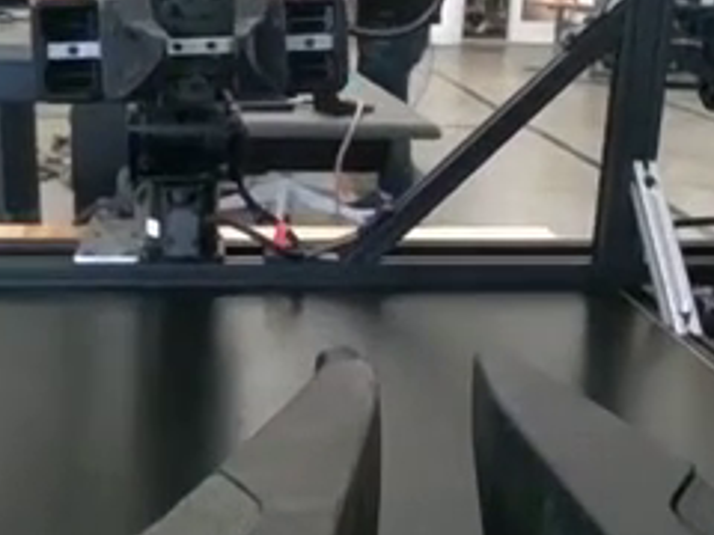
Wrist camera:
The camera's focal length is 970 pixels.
the spot at pixel (72, 319) camera range (centimetres): 67.6
the spot at pixel (626, 153)/the spot at pixel (58, 429) farther from lens: spot at pixel (626, 153)
sensor-to-spot at pixel (58, 99) distance (centimetres): 55.7
depth to the spot at pixel (602, 378) (centimetres): 62.9
nearer item, the spot at pixel (420, 286) vs the spot at pixel (316, 37): spot at pixel (316, 37)
